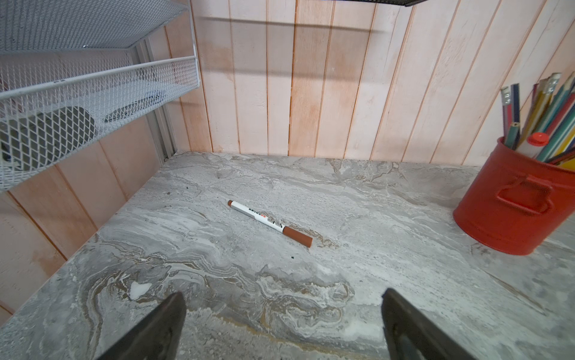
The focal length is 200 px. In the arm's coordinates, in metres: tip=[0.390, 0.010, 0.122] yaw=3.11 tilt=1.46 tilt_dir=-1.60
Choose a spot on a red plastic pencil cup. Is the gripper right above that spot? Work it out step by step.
Red plastic pencil cup: pixel (518, 201)
Spot straight below the gripper: below the picture
Offset right in the picture: about 0.270 m
Offset up in the picture: about 0.131 m
Picture right, in the arm's axes = (cos(yaw), sin(yaw)) = (cos(3.11), sin(3.11)) = (-1.000, 0.032)
Picture up, in the arm's axes = (-sin(yaw), cos(yaw)) = (-0.032, -1.000)
Move = offset right * picture right + offset up * picture up = 0.270 * (-1.000, 0.032) + 0.131 * (-0.032, -1.000) = (-0.274, -0.122) m
Goal = tip + move = (0.390, 0.010) + (-0.274, -0.122) = (0.116, -0.112) m
Distance to move = sqrt((-0.274)^2 + (-0.122)^2) = 0.300 m
Lined up (within 0.02 m)? 0.300 >= 0.02, so no
